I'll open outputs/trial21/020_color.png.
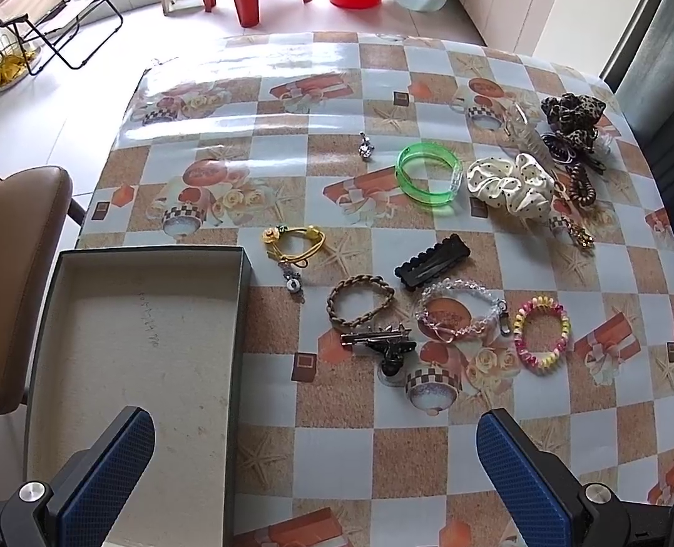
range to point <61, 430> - 29 cm
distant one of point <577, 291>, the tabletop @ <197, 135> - The tabletop @ <197, 135>
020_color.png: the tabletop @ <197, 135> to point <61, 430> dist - 38 cm
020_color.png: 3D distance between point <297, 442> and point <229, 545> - 11 cm
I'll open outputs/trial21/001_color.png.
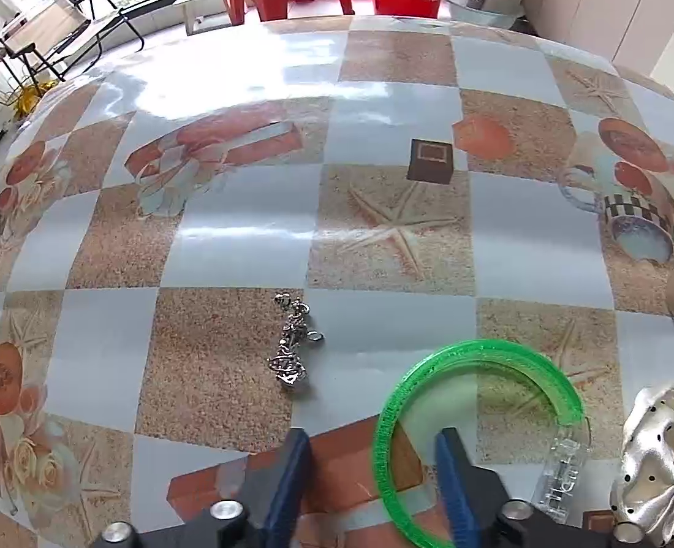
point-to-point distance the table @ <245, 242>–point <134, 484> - 11 cm
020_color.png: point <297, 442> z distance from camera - 31 cm
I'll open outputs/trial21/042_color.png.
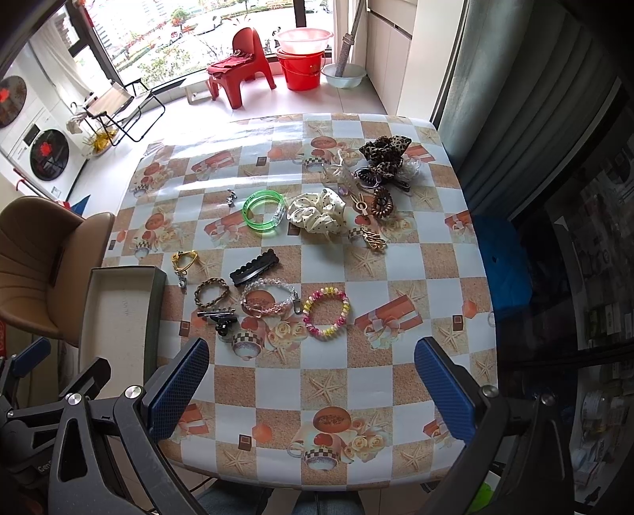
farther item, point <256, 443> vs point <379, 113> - Point <379, 113>
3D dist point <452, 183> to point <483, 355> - 34 cm
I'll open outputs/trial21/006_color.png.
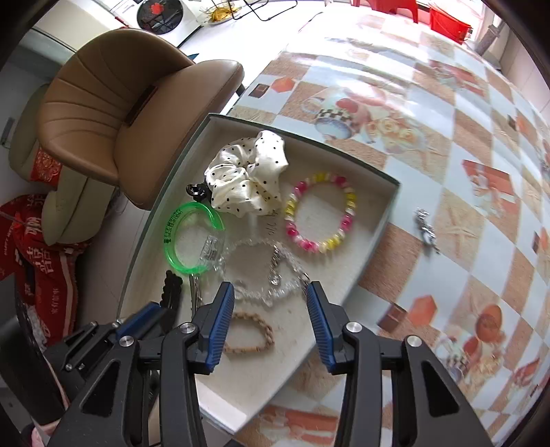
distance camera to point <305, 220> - 19 cm
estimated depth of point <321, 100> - 21 cm
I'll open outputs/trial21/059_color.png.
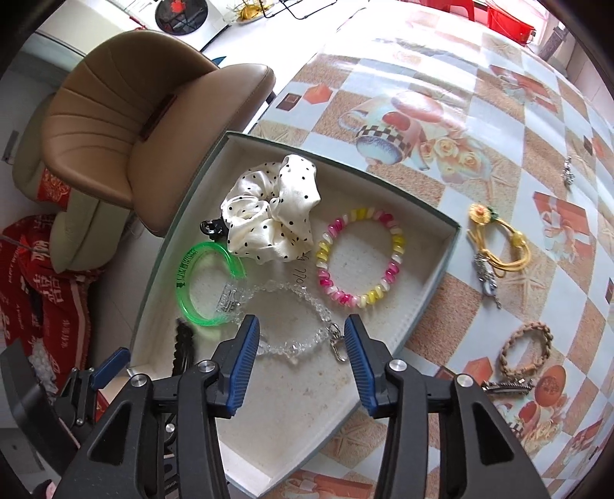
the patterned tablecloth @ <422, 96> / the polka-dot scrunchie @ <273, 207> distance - 19 cm
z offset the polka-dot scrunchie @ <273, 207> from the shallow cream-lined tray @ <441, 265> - 3 cm
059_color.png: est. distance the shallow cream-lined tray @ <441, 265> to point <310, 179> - 10 cm
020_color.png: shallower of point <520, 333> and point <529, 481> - Point <529, 481>
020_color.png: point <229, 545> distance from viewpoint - 25 cm
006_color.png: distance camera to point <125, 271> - 106 cm
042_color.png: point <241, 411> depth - 31 cm
